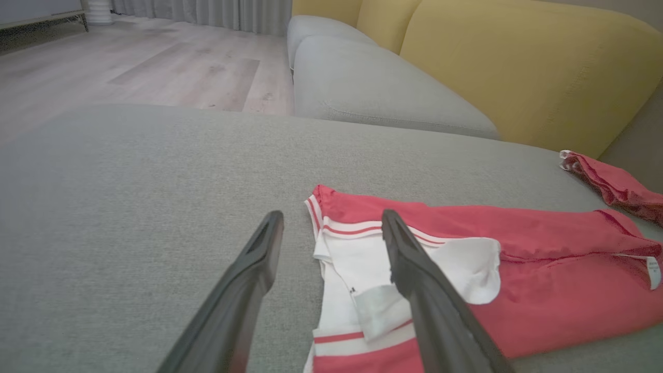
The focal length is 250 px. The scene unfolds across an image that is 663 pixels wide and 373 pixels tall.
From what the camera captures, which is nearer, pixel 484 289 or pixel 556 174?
pixel 484 289

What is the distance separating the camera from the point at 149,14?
113.57 inches

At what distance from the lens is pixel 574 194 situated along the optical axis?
38.4cm

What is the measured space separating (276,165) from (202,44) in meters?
2.601

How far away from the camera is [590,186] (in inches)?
16.68

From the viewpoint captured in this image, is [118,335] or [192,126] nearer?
[118,335]

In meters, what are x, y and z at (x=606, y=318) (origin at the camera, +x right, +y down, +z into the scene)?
(0.238, 0.105, 0.204)

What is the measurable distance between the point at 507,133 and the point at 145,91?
165.0 cm

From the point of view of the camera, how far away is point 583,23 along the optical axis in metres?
0.584

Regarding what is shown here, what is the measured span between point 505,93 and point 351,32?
134.5 centimetres

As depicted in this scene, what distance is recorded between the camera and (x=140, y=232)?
20.3 cm

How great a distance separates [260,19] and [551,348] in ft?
12.605

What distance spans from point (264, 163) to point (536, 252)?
0.303 metres

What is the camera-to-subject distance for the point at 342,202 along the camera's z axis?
0.245 meters

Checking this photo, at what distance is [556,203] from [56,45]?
111.23 inches

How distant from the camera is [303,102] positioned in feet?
2.622

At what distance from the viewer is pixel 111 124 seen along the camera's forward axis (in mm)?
327

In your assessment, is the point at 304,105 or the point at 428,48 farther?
the point at 428,48

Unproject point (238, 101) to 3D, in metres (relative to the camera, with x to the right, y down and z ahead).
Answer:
(-0.510, -0.528, 1.380)

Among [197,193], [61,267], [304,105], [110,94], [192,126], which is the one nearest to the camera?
[61,267]

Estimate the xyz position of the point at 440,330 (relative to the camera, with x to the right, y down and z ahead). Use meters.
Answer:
(0.027, 0.033, 0.062)

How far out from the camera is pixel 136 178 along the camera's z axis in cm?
24.8

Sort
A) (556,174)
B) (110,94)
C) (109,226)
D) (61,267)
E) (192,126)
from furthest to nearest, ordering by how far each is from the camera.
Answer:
(110,94)
(556,174)
(192,126)
(109,226)
(61,267)
